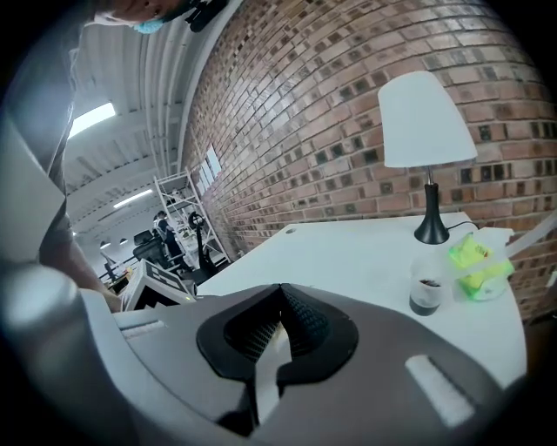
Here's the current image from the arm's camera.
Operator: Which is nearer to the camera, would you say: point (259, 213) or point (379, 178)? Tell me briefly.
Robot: Measured from the camera, the closer of point (259, 213) and point (379, 178) is point (379, 178).
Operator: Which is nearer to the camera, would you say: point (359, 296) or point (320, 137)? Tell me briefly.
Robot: Measured from the camera, the closer of point (359, 296) and point (320, 137) is point (359, 296).
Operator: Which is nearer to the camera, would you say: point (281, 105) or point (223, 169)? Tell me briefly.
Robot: Measured from the camera, the closer of point (281, 105) and point (223, 169) is point (281, 105).
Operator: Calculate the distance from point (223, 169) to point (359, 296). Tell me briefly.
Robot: distance from point (223, 169) to point (359, 296) is roughly 1263 millimeters
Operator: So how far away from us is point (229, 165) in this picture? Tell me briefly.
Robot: From where the picture was taken, point (229, 165) is about 998 millimeters away.
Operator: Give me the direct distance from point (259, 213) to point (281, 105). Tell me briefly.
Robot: Measured point to point, point (259, 213) and point (281, 105) are 697 millimeters apart.
